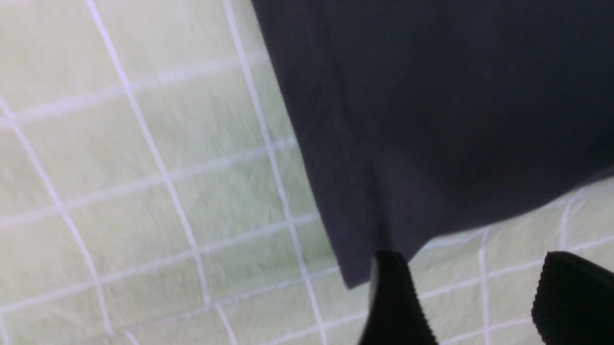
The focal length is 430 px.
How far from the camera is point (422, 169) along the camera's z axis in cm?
21.2

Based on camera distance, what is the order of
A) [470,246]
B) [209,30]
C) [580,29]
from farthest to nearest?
[470,246], [580,29], [209,30]

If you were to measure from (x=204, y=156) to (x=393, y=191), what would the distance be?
0.092 metres

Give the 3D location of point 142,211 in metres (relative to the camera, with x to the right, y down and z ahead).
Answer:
(-0.077, 0.016, 0.200)

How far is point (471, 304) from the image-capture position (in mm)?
257

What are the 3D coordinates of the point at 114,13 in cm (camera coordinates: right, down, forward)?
(-7.2, -6.1, 16.2)

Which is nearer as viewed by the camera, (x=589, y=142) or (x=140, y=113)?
(x=140, y=113)

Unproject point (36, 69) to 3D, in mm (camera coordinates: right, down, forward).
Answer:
(-105, -42, 168)

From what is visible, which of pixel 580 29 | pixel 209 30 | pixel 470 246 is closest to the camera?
pixel 209 30

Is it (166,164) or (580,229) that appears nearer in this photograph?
(166,164)

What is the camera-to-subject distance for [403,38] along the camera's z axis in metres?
0.181

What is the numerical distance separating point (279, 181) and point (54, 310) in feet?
0.426

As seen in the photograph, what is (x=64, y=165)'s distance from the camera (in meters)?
0.186

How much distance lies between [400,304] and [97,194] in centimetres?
15.4

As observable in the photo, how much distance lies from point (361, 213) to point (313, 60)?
0.266 feet

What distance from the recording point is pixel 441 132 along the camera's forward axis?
0.669ft

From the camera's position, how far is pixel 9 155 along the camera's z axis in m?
0.181

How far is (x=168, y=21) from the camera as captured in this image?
166 mm

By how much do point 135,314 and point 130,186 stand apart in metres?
0.073

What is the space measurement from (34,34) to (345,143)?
0.425ft

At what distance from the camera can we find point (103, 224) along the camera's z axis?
0.200 m

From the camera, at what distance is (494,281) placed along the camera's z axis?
0.826 ft
